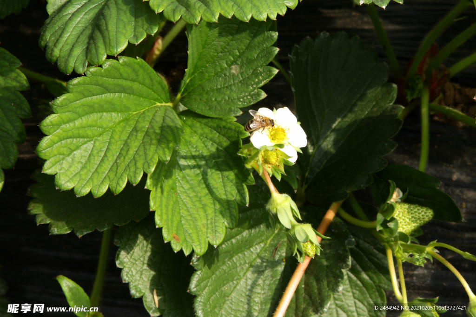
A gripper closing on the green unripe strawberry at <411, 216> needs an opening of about 2 cm.
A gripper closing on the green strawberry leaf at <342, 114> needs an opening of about 5 cm.
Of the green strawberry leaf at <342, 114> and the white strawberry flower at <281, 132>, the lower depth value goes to the white strawberry flower.
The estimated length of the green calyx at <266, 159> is 2 cm.
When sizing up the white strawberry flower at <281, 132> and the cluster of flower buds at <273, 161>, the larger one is the cluster of flower buds.
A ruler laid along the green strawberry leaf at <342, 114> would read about 9 cm.
